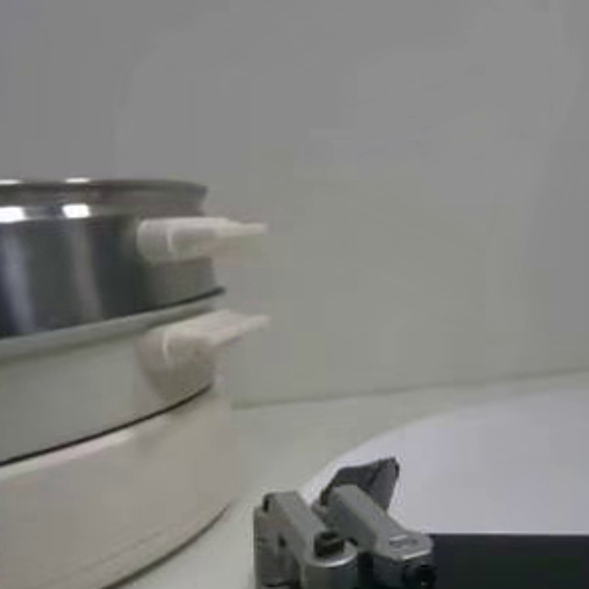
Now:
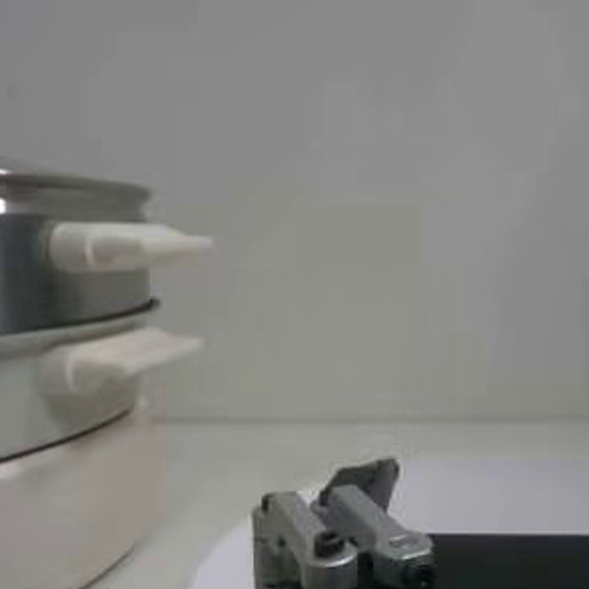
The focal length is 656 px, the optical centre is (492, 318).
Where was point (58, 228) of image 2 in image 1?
[143, 224]
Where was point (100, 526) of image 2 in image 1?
[198, 485]
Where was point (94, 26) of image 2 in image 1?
[120, 45]
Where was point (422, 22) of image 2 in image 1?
[423, 2]
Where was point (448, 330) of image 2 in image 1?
[479, 293]
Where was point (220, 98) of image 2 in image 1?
[243, 98]
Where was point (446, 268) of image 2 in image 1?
[471, 234]
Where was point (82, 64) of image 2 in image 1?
[114, 82]
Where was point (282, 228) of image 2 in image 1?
[314, 214]
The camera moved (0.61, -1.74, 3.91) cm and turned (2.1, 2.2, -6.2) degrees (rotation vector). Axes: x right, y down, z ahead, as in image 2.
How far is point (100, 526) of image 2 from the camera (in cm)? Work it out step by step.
In image 1: (198, 485)
Lens distortion: small
With the camera's turn undone = (198, 485) rotated by (-2.1, -2.2, 6.2) degrees = (146, 479)
Shift in y = 479 - 526 = -47 px
Pixels from centre = 479 - 318 = 161 px
Depth = (focal length * move down - pixels from centre * move ahead) / shift = (656 * (-1.74) - 161 * 3.91) / (-47) = (-1141.44 - 629.51) / (-47) = -1770.95 / (-47) = 37.7 cm
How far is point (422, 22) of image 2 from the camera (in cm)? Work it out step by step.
In image 1: (423, 2)
Lens distortion: small
With the camera's turn undone = (423, 2) rotated by (-2.1, -2.2, 6.2) degrees = (432, 23)
Shift in x = 432 - 422 = 10 px
Pixels from centre = 432 - 492 = -60 px
Depth = (focal length * move right - pixels from centre * move ahead) / shift = (656 * 0.61 - (-60) * 3.91) / 10 = (400.16 - (-234.6)) / 10 = 634.76 / 10 = 63.5 cm
